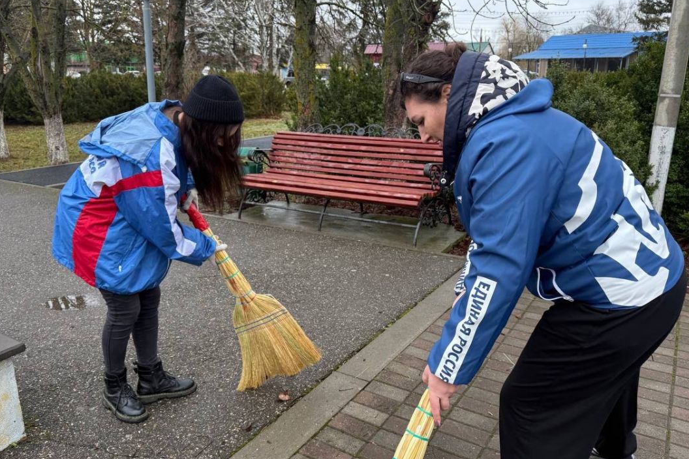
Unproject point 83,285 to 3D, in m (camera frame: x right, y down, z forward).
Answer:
(-2.15, 0.47, 4.64)

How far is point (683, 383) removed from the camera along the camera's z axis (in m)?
3.06

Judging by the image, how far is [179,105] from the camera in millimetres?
2619

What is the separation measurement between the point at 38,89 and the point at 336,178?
7354mm

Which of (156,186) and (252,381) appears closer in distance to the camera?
(156,186)

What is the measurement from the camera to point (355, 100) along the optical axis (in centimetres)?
912

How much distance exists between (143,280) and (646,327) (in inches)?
80.0

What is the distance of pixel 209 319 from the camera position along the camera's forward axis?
391 cm

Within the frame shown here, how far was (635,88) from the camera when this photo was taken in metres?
6.04

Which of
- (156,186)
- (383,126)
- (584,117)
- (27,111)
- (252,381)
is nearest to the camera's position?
(156,186)

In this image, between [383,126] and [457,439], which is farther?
[383,126]

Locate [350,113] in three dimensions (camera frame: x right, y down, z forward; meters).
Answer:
(0.09, -1.89, 9.11)

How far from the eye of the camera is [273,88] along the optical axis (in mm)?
23036

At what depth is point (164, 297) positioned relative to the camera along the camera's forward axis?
432cm

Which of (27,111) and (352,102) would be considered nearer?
(352,102)

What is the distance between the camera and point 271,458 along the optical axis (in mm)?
2439

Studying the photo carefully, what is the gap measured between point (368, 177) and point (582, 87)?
2.39 metres

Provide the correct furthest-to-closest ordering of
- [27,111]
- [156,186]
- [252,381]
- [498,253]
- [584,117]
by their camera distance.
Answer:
[27,111]
[584,117]
[252,381]
[156,186]
[498,253]

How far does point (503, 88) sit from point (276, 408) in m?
1.99

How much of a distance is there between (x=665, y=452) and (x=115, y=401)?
2.60 meters

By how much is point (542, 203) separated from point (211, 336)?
273 cm

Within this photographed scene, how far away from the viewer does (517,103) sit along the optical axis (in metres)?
1.51

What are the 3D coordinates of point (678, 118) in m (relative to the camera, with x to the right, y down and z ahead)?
(3.18, -1.05, 5.27)
